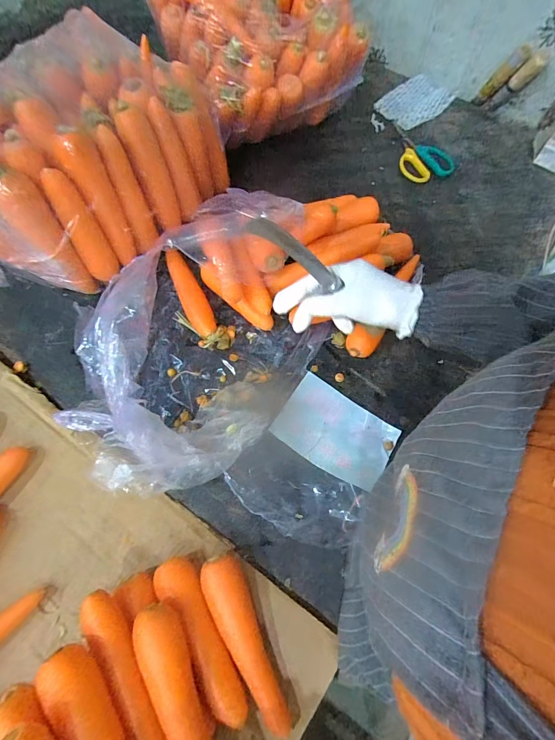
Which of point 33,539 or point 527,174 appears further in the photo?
point 527,174

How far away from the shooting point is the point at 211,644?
0.336 metres

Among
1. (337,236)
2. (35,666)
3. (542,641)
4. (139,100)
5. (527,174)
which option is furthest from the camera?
(527,174)

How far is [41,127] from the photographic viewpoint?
37.6 centimetres

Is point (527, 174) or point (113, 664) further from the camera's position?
point (527, 174)

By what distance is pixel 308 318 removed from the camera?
38.9 centimetres

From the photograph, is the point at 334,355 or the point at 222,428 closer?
the point at 222,428

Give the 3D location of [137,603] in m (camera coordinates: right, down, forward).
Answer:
(-0.135, 0.226, 0.336)

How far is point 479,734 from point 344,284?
1.081 ft

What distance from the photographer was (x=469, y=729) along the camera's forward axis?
0.125 meters

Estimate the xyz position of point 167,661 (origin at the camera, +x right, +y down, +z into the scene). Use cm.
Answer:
(-9.3, 24.7, 29.5)

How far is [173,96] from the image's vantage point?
1.381 ft

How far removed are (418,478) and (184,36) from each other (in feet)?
2.156

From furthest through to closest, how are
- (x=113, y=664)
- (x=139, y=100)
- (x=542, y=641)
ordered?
(x=139, y=100) → (x=113, y=664) → (x=542, y=641)

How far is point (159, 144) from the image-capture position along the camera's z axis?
436mm

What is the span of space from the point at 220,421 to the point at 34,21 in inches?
40.04

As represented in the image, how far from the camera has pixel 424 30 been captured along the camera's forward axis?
1.972ft

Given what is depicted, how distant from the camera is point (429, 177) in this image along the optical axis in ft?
1.892

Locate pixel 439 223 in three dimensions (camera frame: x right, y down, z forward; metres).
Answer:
(0.258, -0.234, 0.554)

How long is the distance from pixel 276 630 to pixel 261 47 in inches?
28.61

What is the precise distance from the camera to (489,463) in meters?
0.176

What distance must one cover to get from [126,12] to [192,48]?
0.512 meters

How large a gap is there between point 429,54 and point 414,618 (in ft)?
2.767
